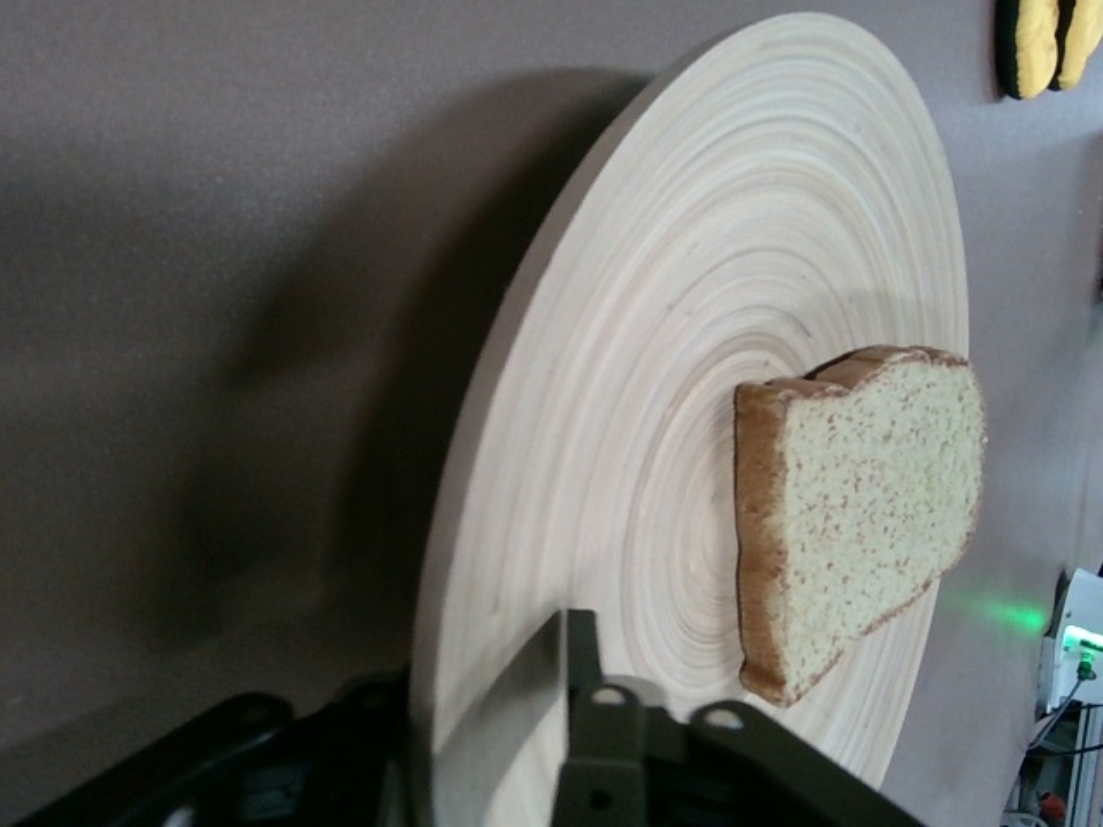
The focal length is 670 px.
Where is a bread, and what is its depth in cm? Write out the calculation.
Pixel: (859, 455)
Opposite edges: (860, 350), (860, 636)
Span in pixels = 636 - 350 = 286 px
True span ~ 11.2 cm
Distance = focal length * true span / span in pixels = 670 * 11.2 / 286 = 26.2 cm
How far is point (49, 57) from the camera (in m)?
0.100
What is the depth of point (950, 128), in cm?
38.3
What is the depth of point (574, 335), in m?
0.126
